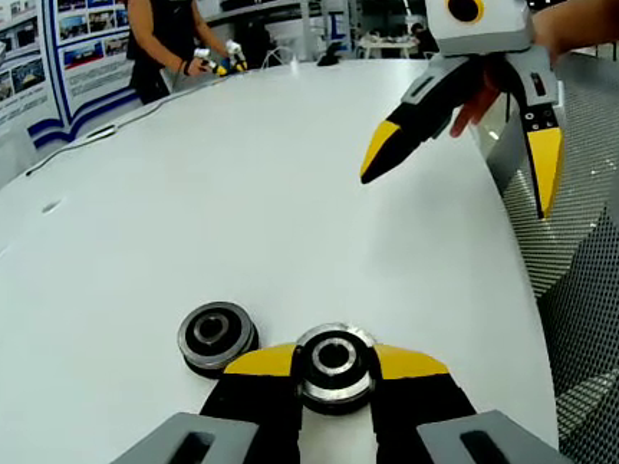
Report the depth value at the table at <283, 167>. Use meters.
Depth: 0.343 meters.

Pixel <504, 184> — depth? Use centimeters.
I'd estimate 28.4 centimeters.

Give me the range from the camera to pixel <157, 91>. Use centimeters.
Looks like 123.7 centimeters.

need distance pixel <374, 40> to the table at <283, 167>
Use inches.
About 177.6 inches.

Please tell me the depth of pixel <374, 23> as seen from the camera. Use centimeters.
Pixel <374, 23> sits about 450.5 centimeters away.

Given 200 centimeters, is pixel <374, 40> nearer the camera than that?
no

